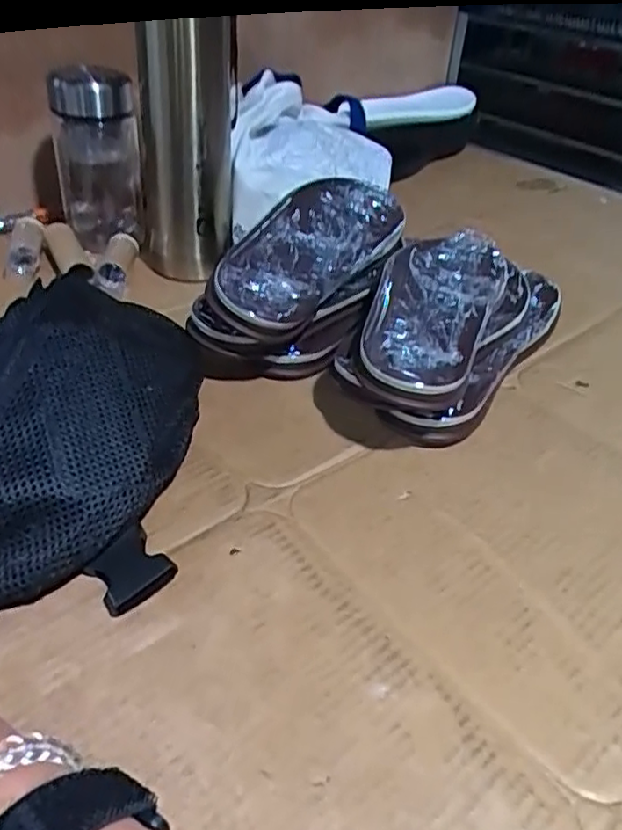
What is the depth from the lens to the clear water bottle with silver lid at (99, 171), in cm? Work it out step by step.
Edge pixels: (79, 64), (101, 254)
True size parallel to the image plane: about 19.0 cm
Size in pixels = sqrt((101 - 79)^2 + (254 - 64)^2) = 191 px
Focal length: about 650 px
Depth = focal length * true size / size in pixels = 650 * 19.0 / 191 = 64.7 cm
